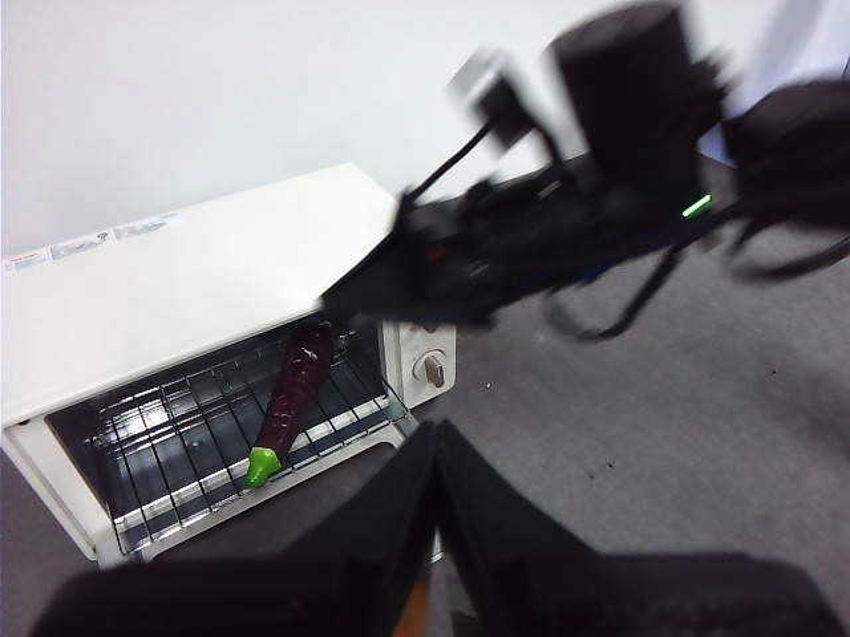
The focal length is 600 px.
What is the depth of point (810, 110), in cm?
26.2
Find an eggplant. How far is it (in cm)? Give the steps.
Location: (308, 352)
Edge pixels: (265, 482), (319, 324)
Size in pixels = √((319 - 265)² + (482 - 324)²) = 167 px
Physical size ≈ 15.5 cm
Distance from the camera = focal length × physical size / size in pixels = 600 × 15.5 / 167 = 55.7 cm
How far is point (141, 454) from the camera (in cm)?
57.2
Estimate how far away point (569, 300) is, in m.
0.797
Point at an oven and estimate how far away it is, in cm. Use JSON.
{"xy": [149, 328], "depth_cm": 45.1}
